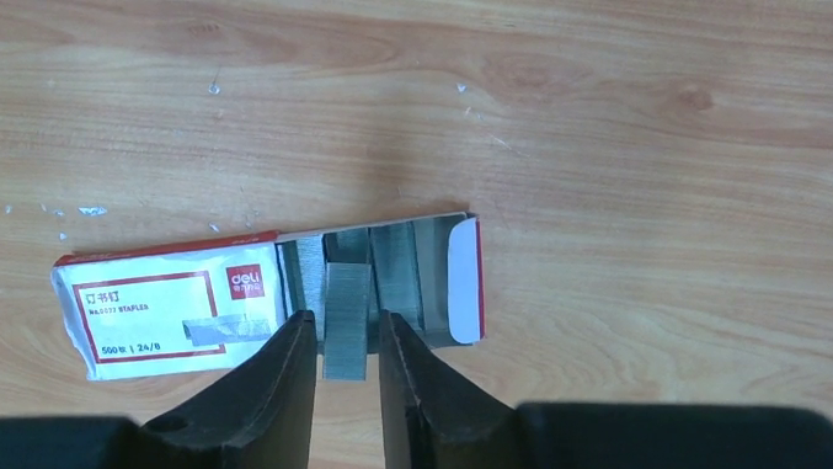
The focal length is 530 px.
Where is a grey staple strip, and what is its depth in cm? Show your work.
Location: (346, 318)
Endpoints: (341, 381), (352, 263)
Span in pixels = √((352 - 341)² + (381 - 263)²) = 119 px
Real span ≈ 3.3 cm
Depth = focal length × real span / span in pixels = 530 × 3.3 / 119 = 14.7 cm
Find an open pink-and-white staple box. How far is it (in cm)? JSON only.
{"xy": [199, 305], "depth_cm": 15.7}
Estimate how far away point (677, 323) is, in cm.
16.3
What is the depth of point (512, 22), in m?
0.140
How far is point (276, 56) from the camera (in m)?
0.146
